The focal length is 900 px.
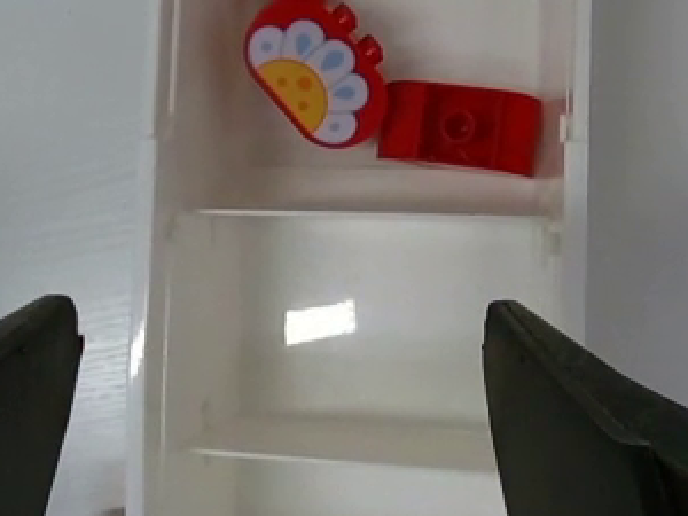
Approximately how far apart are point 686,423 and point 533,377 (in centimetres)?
2.5

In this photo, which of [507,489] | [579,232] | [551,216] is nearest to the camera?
[507,489]

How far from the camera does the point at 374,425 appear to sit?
37.5 cm

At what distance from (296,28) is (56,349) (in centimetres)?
21.8

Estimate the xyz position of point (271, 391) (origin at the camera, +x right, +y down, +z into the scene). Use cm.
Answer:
(-3.1, 5.6, 38.4)

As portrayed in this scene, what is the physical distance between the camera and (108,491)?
39.8cm

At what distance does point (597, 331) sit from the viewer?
36.5cm

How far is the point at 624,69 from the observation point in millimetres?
363

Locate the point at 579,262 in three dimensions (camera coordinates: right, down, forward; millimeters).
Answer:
(71, 1, 277)

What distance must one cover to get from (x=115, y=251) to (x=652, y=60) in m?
0.241

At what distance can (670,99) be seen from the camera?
1.182ft

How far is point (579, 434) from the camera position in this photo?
9.8 cm

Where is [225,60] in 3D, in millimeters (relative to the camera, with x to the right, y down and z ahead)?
(-48, -80, 359)

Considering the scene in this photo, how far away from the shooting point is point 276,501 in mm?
383

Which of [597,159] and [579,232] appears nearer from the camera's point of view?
[579,232]

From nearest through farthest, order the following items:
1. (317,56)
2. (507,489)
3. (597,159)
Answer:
(507,489) → (317,56) → (597,159)

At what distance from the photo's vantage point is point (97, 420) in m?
0.399

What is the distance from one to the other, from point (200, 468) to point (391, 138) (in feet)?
0.483

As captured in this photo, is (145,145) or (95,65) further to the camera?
(95,65)

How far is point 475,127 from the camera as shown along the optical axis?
0.352 metres

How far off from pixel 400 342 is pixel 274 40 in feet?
0.437

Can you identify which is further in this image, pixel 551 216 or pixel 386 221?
pixel 386 221

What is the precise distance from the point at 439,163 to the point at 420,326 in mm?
68
